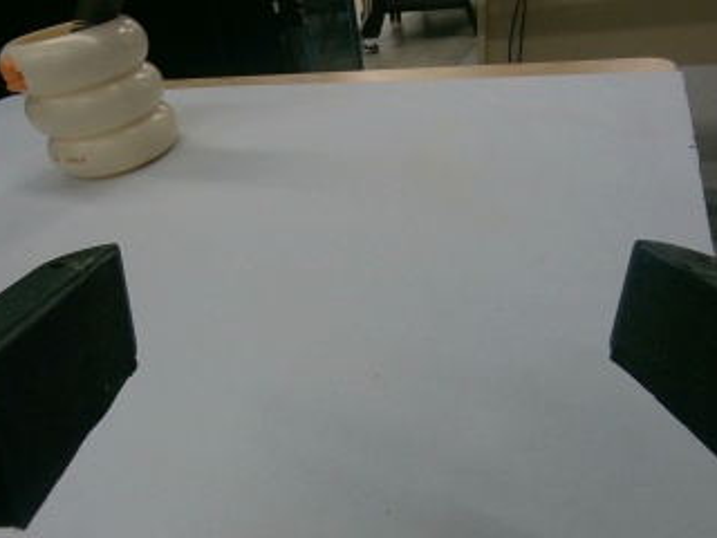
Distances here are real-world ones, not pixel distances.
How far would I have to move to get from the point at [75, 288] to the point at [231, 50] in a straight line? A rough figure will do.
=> I get 158 centimeters.
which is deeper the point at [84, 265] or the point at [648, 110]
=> The point at [648, 110], by depth.
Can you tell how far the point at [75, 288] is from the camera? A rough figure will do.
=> I'd say 7 centimeters.
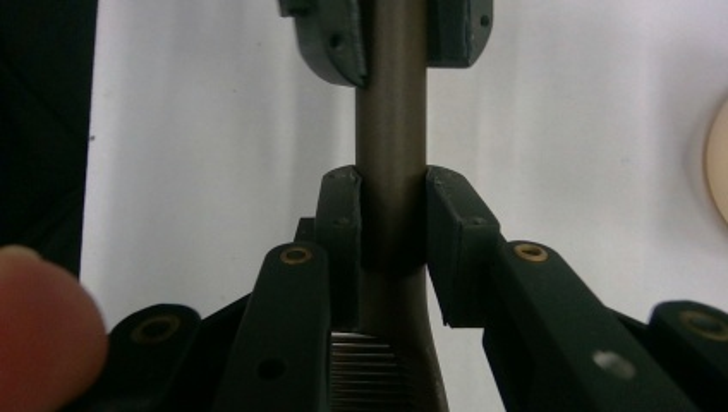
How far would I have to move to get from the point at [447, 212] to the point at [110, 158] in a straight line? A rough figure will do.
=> I get 15 centimeters.
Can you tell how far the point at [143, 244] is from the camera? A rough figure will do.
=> I'd say 16 centimeters.
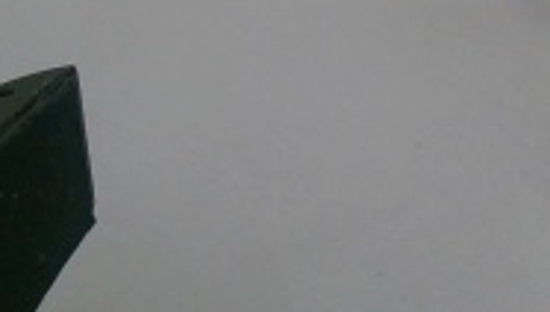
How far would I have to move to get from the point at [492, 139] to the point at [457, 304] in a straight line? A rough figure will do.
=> I get 7 centimeters.
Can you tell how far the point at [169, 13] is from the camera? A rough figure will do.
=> I'd say 25 centimeters.
